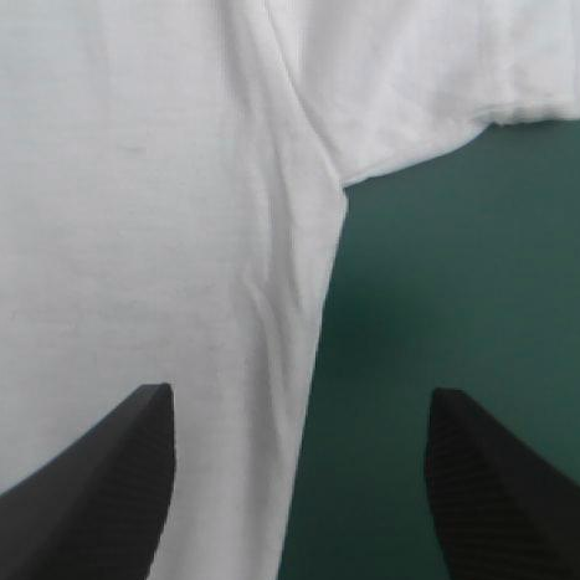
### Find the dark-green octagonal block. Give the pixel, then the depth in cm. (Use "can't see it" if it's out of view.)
can't see it

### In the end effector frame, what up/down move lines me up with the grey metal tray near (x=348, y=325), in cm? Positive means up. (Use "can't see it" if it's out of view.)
can't see it

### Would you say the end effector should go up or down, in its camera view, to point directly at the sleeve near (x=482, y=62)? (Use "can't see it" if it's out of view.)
up

